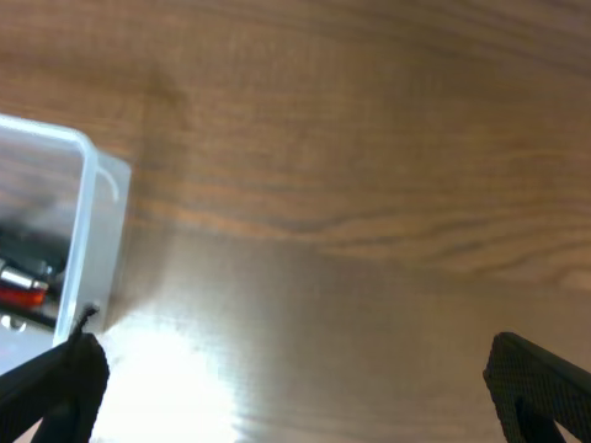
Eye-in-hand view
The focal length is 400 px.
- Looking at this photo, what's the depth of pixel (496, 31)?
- Approx. 35.5 cm.
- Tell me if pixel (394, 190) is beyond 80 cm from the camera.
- No.
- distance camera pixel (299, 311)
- Approx. 36.2 cm.
